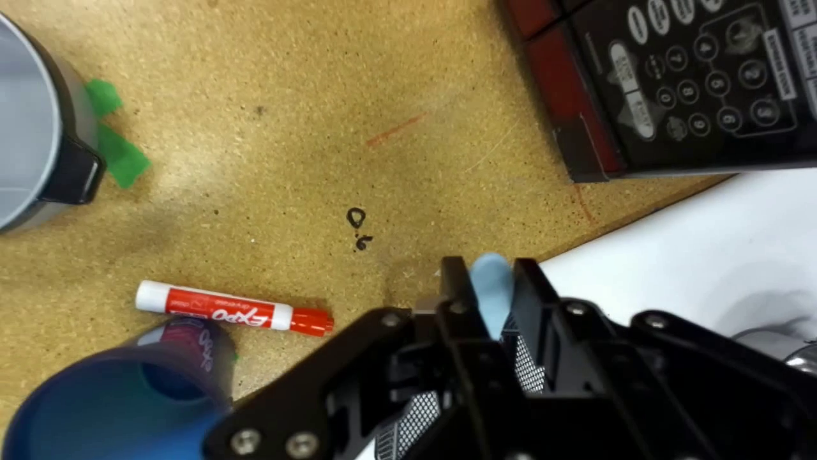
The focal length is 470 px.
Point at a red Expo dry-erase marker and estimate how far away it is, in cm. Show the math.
Location: (232, 308)
Endpoints: (136, 294), (333, 324)
Apparent size = √((333 - 136)² + (324 - 294)²) = 199 px
Physical size ≈ 11.7 cm
Distance from the camera = focal length × physical size / apparent size = 470 × 11.7 / 199 = 27.6 cm
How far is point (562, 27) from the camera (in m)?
0.281
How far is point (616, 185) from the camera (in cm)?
36.4
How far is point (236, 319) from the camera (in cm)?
28.9
